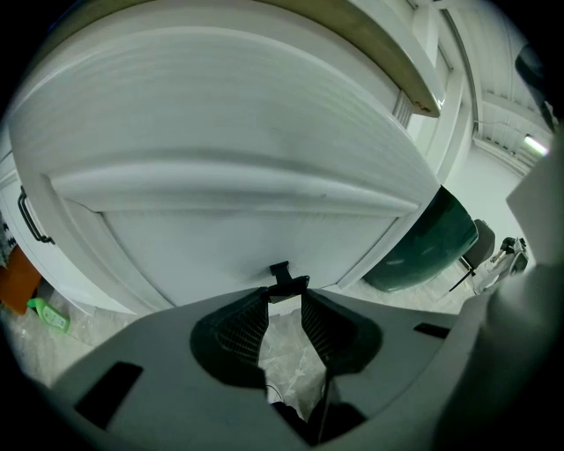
- camera-to-spot at (264, 348) distance: 43.1 centimetres
- distance from camera to the spot at (269, 333): 47.8 centimetres
- nearer of the spot at (288, 341) and the spot at (359, 292): the spot at (288, 341)
- sensor-to-spot at (269, 336) distance: 46.7 centimetres
- farther item, the spot at (373, 297) vs the spot at (273, 295): the spot at (373, 297)
- dist the spot at (269, 333) to the spot at (288, 341): 8.9 centimetres
